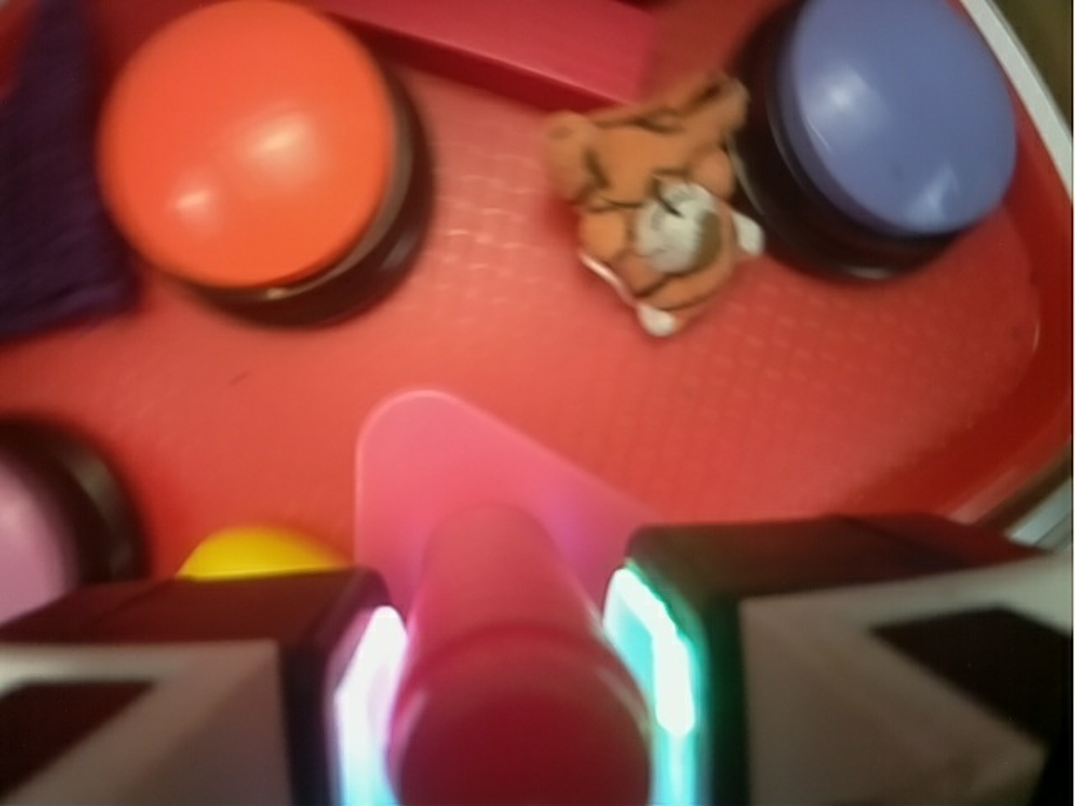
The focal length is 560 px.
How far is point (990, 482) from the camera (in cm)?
15.8
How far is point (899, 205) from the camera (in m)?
0.13
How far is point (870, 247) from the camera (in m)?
0.15
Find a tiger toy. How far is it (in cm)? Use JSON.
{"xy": [644, 172], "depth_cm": 13.5}
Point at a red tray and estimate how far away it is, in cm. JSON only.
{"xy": [916, 393], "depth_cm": 16.9}
